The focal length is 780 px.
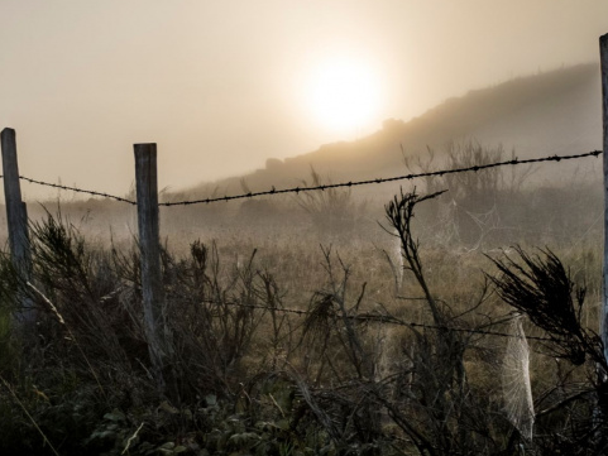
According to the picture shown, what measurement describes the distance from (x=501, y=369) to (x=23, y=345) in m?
3.10

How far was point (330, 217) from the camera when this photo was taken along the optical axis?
64.2 feet

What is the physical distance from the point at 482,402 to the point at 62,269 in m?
2.59

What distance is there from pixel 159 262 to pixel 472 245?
38.5ft

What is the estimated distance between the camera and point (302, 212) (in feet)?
74.4

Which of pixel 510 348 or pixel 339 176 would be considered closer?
pixel 510 348

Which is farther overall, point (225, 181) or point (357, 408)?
point (225, 181)

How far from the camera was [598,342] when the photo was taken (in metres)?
2.69

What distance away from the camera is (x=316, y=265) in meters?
11.3

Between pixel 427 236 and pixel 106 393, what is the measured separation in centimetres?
1255

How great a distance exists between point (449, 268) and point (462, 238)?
7245mm

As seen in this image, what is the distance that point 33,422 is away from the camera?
3.13 metres

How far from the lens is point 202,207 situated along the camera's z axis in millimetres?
26905

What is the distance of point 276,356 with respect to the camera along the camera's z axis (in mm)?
4178

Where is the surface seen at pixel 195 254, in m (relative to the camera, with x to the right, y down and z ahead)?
(-0.65, 0.16, 4.64)

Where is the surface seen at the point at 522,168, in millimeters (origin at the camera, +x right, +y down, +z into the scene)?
(8519, -2332, 31907)

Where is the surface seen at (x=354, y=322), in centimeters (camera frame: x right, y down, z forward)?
(23, 44, 369)

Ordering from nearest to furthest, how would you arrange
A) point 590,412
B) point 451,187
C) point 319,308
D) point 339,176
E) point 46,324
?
point 590,412 → point 319,308 → point 46,324 → point 451,187 → point 339,176

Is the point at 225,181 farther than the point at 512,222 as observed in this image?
Yes

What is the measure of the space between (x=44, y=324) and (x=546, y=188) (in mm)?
22378

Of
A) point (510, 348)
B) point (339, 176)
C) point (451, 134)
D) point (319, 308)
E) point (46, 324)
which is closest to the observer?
point (319, 308)

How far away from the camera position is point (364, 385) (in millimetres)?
3070

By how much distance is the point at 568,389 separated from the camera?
4159mm
